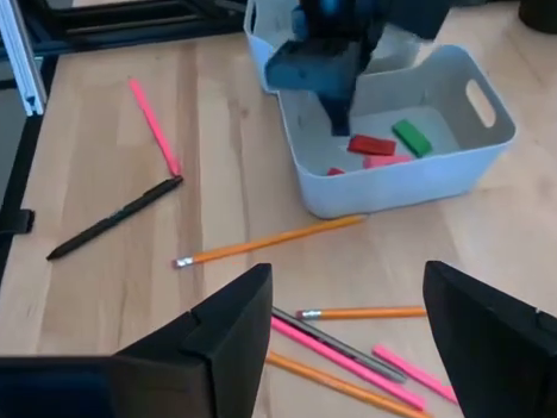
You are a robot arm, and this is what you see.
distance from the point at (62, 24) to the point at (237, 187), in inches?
13.8

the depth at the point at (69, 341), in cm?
33.4

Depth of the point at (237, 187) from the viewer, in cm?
40.1

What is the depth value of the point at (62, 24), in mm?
529

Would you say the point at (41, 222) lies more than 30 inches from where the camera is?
No.

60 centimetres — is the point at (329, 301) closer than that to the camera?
Yes.

